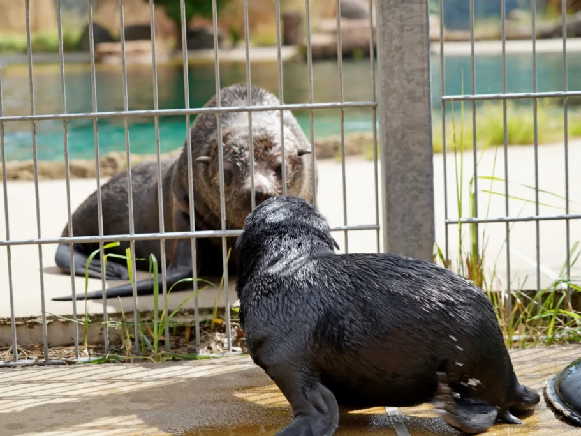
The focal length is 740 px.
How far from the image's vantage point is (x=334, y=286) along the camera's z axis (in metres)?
3.01

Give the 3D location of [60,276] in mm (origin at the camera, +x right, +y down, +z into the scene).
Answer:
(-1841, 464, 5872)

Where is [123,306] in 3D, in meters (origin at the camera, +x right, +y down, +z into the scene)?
(-1.09, 0.58, 4.81)

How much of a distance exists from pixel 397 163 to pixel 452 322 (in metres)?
1.33

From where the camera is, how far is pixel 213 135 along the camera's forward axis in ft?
18.7

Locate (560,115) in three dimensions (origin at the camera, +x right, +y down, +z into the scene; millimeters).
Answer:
(7594, -2884, 20800)

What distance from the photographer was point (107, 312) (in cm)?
457

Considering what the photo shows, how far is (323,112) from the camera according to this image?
28.8 m

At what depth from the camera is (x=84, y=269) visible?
5898 millimetres

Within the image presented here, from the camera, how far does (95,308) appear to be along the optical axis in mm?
4805

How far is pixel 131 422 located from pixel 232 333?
156 cm

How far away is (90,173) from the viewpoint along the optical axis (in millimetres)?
12591

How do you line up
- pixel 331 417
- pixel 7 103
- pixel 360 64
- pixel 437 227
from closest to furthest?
pixel 331 417
pixel 437 227
pixel 7 103
pixel 360 64

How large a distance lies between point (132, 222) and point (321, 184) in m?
6.28

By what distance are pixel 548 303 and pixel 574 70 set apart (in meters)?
34.4

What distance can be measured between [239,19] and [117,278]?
38238 mm

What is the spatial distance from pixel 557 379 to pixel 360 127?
2235 cm

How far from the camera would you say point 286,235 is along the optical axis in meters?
3.28

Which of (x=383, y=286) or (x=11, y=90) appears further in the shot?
(x=11, y=90)

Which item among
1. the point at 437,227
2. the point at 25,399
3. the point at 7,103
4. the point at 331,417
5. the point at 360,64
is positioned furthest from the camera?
the point at 360,64

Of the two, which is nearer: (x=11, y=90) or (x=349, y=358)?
(x=349, y=358)

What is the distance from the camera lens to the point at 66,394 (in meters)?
3.63
